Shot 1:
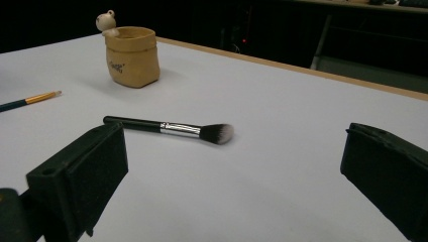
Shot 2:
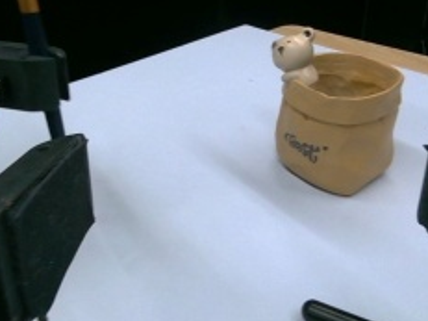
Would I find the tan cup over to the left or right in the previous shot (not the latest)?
left
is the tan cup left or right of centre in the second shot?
right
